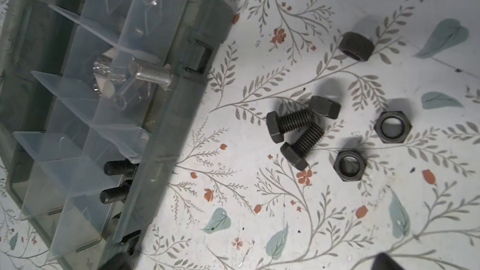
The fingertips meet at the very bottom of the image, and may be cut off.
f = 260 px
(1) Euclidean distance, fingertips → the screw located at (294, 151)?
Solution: 11.0 cm
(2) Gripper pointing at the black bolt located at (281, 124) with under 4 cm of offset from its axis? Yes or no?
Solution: yes
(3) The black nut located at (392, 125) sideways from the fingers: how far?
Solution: right 10.2 cm
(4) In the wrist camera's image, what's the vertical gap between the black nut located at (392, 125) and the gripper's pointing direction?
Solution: up 0.3 cm
